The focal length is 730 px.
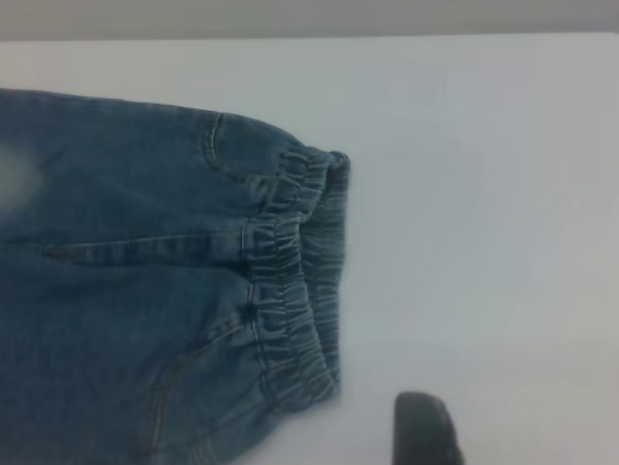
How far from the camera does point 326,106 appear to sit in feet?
1.986

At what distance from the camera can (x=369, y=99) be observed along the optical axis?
60.9cm

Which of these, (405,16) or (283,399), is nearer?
(283,399)

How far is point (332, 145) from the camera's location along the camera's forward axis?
57.9 centimetres

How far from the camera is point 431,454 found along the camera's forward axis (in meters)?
0.103

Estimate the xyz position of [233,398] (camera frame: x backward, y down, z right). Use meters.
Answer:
(-0.457, 0.104, -0.048)

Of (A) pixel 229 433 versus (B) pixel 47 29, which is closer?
(A) pixel 229 433

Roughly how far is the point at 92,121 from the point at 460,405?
376 mm

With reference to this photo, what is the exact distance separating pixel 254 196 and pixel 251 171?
0.026 metres

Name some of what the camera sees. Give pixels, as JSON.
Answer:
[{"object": "waistband", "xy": [296, 277]}]

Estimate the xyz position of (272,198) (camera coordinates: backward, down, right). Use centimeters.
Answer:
(-54.6, -2.6, -2.7)

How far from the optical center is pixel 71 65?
656mm

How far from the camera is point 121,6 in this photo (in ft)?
2.268

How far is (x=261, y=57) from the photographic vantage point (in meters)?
0.651

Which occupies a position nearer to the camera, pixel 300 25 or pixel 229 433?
pixel 229 433

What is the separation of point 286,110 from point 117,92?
14.9cm

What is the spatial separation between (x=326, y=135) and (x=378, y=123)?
0.141 feet

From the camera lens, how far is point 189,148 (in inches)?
23.01
